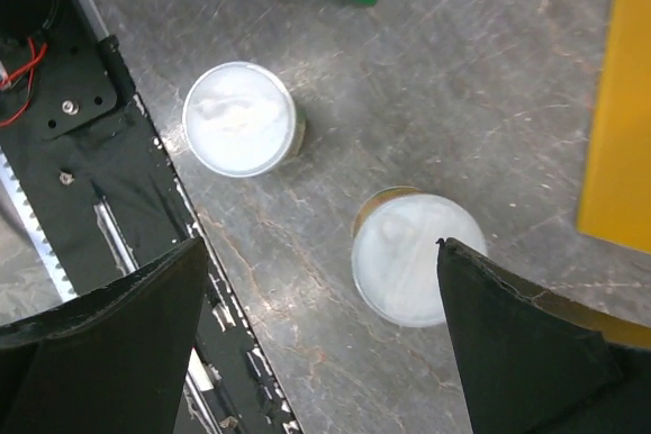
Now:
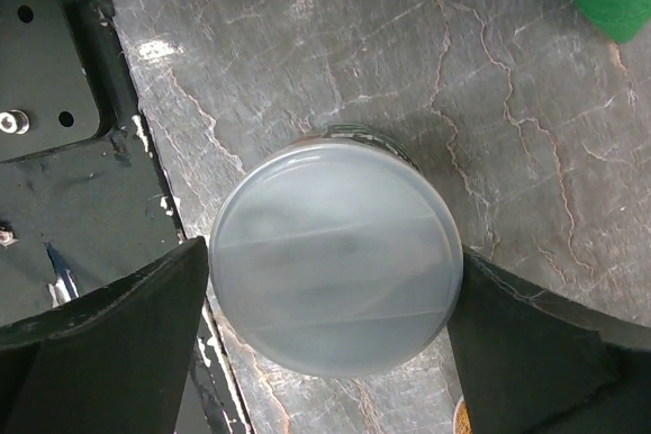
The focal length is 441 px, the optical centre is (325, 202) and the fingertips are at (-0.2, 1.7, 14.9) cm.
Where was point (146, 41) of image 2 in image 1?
[136, 54]
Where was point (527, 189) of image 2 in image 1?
[351, 89]
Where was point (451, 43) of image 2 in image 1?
[291, 23]
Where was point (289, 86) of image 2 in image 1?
[214, 62]
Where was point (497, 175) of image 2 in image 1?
[333, 84]
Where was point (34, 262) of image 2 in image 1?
[84, 192]
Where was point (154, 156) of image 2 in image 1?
[147, 116]
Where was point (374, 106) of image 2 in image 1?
[260, 62]
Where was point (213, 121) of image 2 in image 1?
[177, 90]
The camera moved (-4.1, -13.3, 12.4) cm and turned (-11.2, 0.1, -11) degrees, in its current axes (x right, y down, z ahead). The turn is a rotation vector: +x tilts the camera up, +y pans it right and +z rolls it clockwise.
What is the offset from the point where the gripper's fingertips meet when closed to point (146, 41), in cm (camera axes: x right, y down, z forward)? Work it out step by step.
In image 1: (136, 54)
Lens distortion: small
With the camera's turn undone = (136, 54) rotated by (11.2, -0.1, 11) degrees = (160, -88)
Shift in y = -88 − 41 = -129 px
Pixels from centre = -88 − 202 = -290 px
Depth = (focal length × move down − pixels from centre × move ahead) / shift = (441 × (-13.3) − (-290) × 12.4) / (-129) = (-5865.3 − (-3596)) / (-129) = -2269.3 / (-129) = 17.6 cm
Right of the camera = (x − centre x) × depth / focal length = (146 − 325) × 17.6 / 441 = -7.1 cm
Down from the camera = (y − centre y) × depth / focal length = (41 − 202) × 17.6 / 441 = -6.4 cm
From the fingertips = (right, down, depth) − fingertips = (-7.1, -6.4, 17.6) − (-0.2, 1.7, 14.9) = (-6.9, -8.1, 2.7) cm
Between the fingers? no
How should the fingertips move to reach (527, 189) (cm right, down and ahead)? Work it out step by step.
In image 1: (351, 89)
Lens distortion: small
With the camera's turn undone = (351, 89) rotated by (11.2, -0.1, 11) degrees = (383, -1)
Shift in y = -1 − 189 = -190 px
Pixels from centre = -1 − 202 = -203 px
Depth = (focal length × move down − pixels from centre × move ahead) / shift = (441 × (-13.3) − (-203) × 12.4) / (-190) = (-5865.3 − (-2517.2)) / (-190) = -3348.1 / (-190) = 17.6 cm
Right of the camera = (x − centre x) × depth / focal length = (527 − 325) × 17.6 / 441 = 8.1 cm
Down from the camera = (y − centre y) × depth / focal length = (189 − 202) × 17.6 / 441 = -0.5 cm
From the fingertips = (right, down, depth) − fingertips = (8.1, -0.5, 17.6) − (-0.2, 1.7, 14.9) = (8.3, -2.2, 2.7) cm
Between the fingers? no
